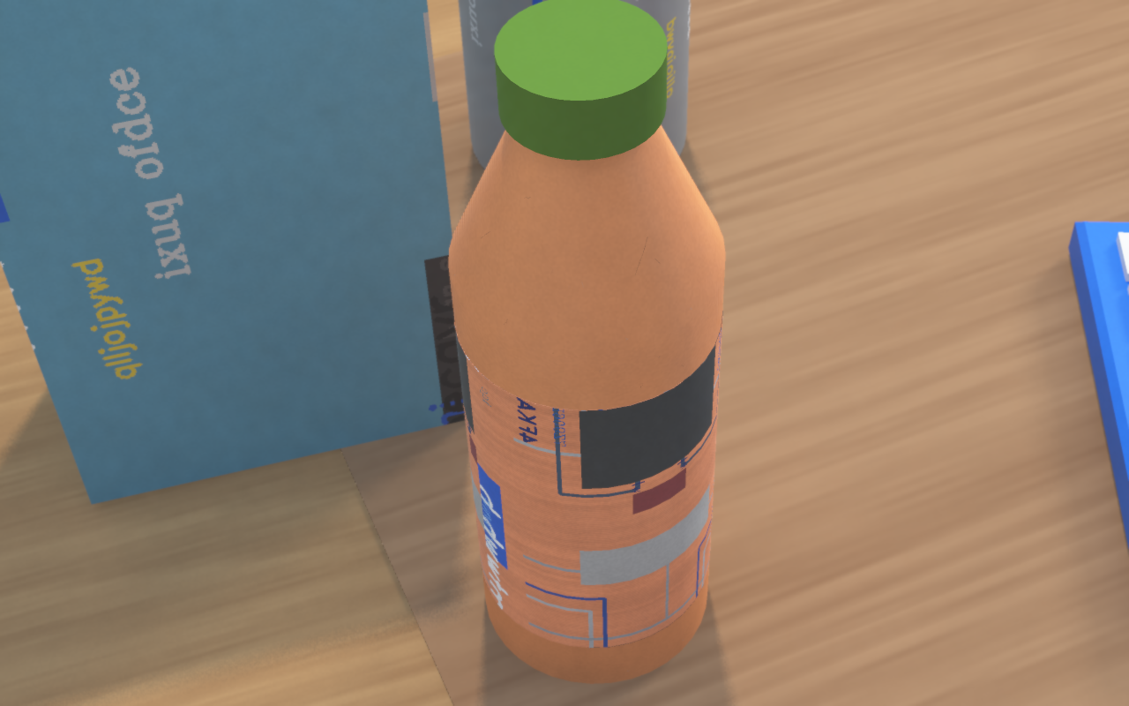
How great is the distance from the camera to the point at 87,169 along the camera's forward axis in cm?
36.0

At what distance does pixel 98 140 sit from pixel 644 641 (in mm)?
162

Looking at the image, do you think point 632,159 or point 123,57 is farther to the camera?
point 123,57

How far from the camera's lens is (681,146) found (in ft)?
1.679

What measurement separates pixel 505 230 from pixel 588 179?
0.065 feet

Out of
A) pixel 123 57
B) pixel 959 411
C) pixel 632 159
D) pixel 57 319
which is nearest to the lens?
pixel 632 159

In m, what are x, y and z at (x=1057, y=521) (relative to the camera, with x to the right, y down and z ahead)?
(0.122, 0.042, 0.421)

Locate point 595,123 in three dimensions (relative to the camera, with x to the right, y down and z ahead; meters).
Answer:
(0.005, -0.039, 0.288)

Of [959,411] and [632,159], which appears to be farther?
[959,411]

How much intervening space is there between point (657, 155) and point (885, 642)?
0.151 m

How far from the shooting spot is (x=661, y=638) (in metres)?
0.387

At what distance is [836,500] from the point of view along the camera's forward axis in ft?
1.402

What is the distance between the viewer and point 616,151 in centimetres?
29.4

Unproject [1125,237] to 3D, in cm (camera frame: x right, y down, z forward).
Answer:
(15.3, -3.1, 46.5)

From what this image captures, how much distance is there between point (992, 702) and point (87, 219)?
22.9 cm

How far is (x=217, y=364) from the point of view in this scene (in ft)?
1.345

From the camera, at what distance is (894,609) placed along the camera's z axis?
1.328 ft

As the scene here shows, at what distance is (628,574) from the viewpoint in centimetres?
36.3

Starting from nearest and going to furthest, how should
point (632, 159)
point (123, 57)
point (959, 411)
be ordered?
point (632, 159) < point (123, 57) < point (959, 411)

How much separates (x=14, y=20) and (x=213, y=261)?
0.076 m

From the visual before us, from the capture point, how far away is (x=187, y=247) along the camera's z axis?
38.2 centimetres

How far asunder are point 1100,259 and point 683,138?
12.7 cm

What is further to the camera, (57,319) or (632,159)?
(57,319)
